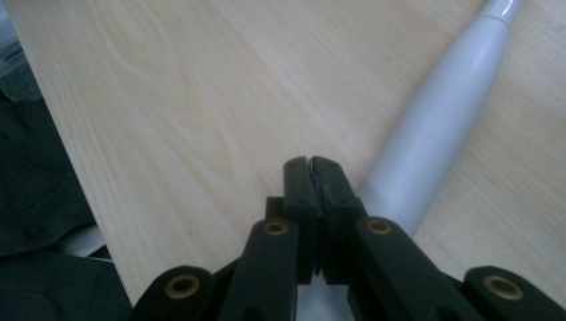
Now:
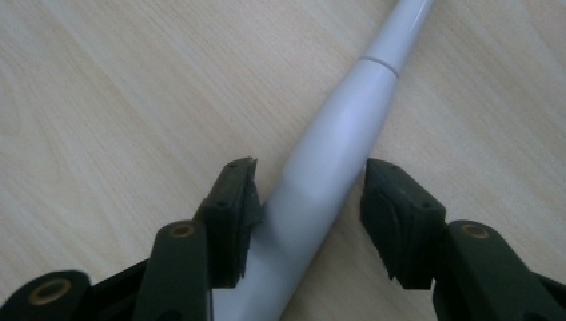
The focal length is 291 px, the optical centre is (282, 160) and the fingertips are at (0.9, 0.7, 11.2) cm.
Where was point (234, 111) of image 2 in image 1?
[348, 65]
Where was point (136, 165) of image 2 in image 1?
[257, 99]
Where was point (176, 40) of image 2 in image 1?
[302, 15]
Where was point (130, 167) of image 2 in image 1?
[251, 101]
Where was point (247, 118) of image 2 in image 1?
[359, 70]
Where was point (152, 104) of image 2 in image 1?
[277, 56]
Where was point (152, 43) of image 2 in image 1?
[282, 16]
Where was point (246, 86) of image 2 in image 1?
[359, 48]
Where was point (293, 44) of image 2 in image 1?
[398, 22]
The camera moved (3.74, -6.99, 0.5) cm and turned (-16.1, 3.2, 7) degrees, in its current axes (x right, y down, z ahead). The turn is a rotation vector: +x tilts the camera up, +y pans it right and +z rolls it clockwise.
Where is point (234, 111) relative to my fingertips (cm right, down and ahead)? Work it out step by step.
In image 1: (348, 65)
Lens distortion: small
With the camera's turn undone = (348, 65) rotated by (16.1, -3.2, -7) degrees = (321, -44)
Parallax in y = -44 - 111 = -155 px
Pixels from centre = -44 - 160 = -204 px
Depth = (focal length * move down - pixels from centre * move ahead) / parallax = (291 * (-6.99) - (-204) * 0.5) / (-155) = (-2034.09 - (-102)) / (-155) = -1932.09 / (-155) = 12.5 cm
Right of the camera = (x - centre x) * depth / focal length = (234 - 282) * 12.5 / 291 = -2.1 cm
Down from the camera = (y - centre y) * depth / focal length = (111 - 160) * 12.5 / 291 = -2.1 cm
From the fingertips = (right, down, depth) - fingertips = (-2.1, -2.1, 12.5) - (0.9, 0.7, 11.2) = (-3.0, -2.8, 1.3) cm
If I closed now, would that point be between the fingertips? no
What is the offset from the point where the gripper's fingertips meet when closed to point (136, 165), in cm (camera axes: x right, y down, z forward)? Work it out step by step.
In image 1: (257, 99)
Lens distortion: small
With the camera's turn undone = (257, 99) rotated by (16.1, -3.2, -7) degrees = (223, 10)
Parallax in y = 10 - 165 = -155 px
Pixels from centre = 10 - 160 = -150 px
Depth = (focal length * move down - pixels from centre * move ahead) / parallax = (291 * (-6.99) - (-150) * 0.5) / (-155) = (-2034.09 - (-75)) / (-155) = -1959.09 / (-155) = 12.6 cm
Right of the camera = (x - centre x) * depth / focal length = (136 - 282) * 12.6 / 291 = -6.3 cm
Down from the camera = (y - centre y) * depth / focal length = (165 - 160) * 12.6 / 291 = 0.2 cm
From the fingertips = (right, down, depth) - fingertips = (-6.3, 0.2, 12.6) - (0.9, 0.7, 11.2) = (-7.2, -0.5, 1.4) cm
If I closed now, would that point be between the fingertips? no
